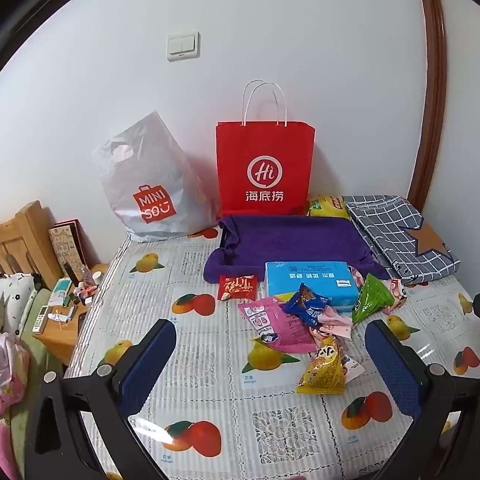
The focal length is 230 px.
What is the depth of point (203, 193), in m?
0.550
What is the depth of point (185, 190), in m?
0.479
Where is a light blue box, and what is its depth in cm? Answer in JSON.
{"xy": [327, 279], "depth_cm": 37.5}
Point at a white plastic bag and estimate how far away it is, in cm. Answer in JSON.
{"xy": [150, 185], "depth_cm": 44.1}
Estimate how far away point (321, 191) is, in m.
0.699
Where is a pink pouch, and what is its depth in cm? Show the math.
Location: (282, 332)
Edges: (262, 340), (292, 314)
Apparent size = √((292 − 262)² + (340 − 314)²) = 40 px
True size ≈ 5.8 cm
Depth = focal length × true size / apparent size = 230 × 5.8 / 40 = 33.4 cm
